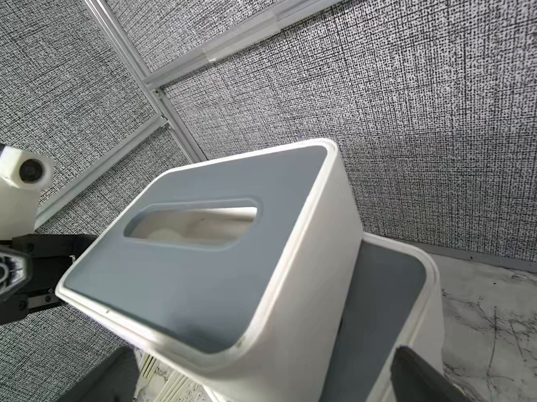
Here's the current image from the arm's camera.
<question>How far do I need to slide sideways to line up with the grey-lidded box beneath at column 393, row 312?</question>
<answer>Close to 6.0 cm to the right.</answer>
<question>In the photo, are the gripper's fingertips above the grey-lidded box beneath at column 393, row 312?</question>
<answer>No.</answer>
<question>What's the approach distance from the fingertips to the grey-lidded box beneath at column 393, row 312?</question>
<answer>About 3.2 cm, forward only.</answer>
